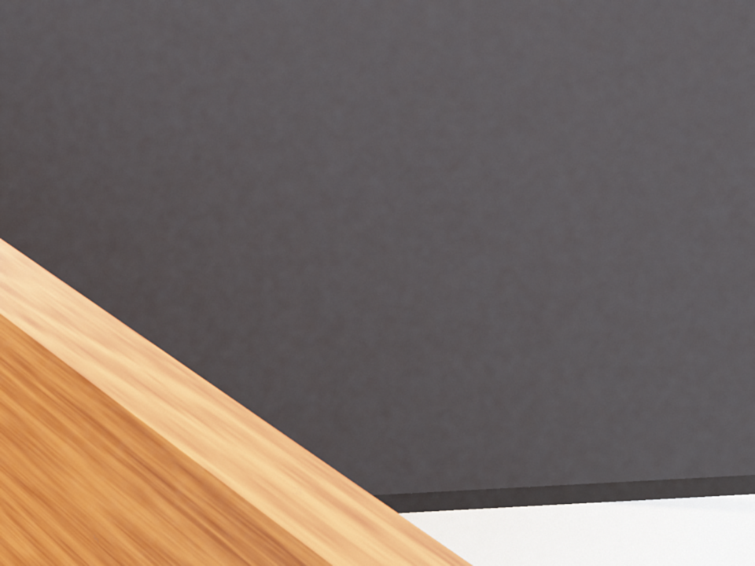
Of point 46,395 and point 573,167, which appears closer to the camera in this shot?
point 46,395

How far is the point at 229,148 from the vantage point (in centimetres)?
85.4

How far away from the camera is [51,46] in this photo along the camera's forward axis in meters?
0.833

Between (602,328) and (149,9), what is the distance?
252mm

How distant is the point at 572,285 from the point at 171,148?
192 mm

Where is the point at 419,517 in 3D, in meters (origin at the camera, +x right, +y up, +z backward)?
(0.024, -0.135, -1.120)

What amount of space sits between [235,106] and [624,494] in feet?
0.878

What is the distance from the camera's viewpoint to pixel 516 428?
0.915m

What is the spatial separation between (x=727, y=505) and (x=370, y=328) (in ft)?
1.050

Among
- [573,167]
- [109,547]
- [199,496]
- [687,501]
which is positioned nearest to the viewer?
[199,496]

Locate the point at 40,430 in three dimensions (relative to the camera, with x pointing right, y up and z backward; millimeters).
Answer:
(-81, -36, -468)

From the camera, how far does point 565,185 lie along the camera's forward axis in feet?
2.832

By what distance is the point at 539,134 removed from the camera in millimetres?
853

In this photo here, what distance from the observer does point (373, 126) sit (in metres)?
0.850

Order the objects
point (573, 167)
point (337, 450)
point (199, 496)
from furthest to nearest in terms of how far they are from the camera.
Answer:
point (337, 450), point (573, 167), point (199, 496)

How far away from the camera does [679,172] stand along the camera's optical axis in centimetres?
86.2

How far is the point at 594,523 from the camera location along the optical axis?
110.3cm

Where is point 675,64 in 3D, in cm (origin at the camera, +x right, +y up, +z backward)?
(12.9, 9.5, -84.0)

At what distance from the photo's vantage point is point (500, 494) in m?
0.930

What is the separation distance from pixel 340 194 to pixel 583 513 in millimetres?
332

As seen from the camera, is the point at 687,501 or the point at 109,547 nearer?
the point at 109,547

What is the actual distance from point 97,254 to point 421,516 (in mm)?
325

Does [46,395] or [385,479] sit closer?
[46,395]
